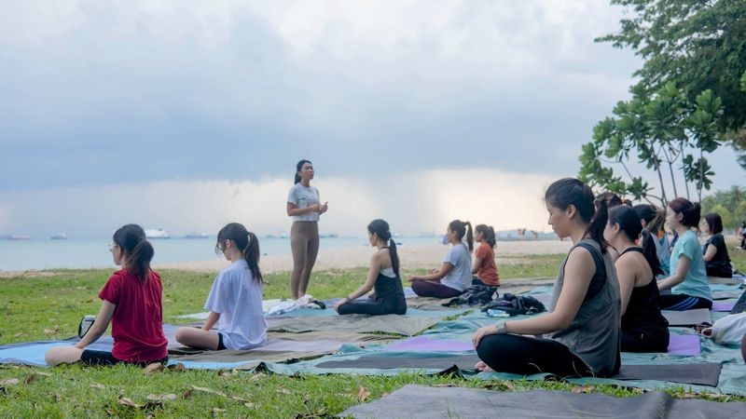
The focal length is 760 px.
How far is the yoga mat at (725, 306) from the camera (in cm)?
921.1
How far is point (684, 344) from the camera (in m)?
6.469
